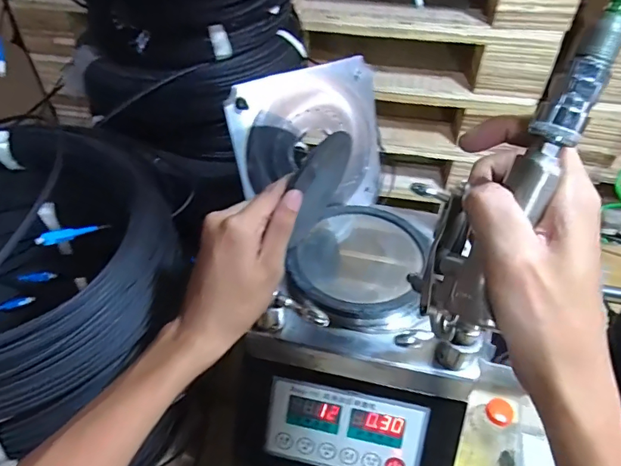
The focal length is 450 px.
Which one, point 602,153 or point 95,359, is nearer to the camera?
point 95,359

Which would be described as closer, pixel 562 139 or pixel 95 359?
pixel 562 139

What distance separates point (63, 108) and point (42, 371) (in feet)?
2.959

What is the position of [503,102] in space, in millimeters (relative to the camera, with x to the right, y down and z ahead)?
(352, -237, 822)

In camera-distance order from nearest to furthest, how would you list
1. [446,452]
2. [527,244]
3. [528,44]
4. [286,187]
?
[527,244] < [286,187] < [446,452] < [528,44]

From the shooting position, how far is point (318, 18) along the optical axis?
80.1 centimetres

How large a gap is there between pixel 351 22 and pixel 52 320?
0.680m

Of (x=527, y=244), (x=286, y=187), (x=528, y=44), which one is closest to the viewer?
(x=527, y=244)

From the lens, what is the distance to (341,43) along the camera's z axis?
0.950 meters

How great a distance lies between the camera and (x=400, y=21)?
78.2 centimetres

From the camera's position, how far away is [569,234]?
211 millimetres

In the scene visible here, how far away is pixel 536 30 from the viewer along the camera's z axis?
2.463 ft

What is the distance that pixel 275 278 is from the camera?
35.9 centimetres

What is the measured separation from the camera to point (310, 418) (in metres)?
0.449

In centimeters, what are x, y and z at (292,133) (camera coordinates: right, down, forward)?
(-1.9, -10.4, 47.2)

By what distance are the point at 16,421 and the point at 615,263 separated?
90.6cm

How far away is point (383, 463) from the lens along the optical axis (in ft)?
1.452

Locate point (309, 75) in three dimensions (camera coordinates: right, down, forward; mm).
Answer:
(-2, -158, 455)

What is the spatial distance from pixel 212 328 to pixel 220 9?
37.8cm

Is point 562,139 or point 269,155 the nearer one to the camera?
point 562,139

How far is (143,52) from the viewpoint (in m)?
0.551

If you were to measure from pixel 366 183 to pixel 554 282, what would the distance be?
35.3cm

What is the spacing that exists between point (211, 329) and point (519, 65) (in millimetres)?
724
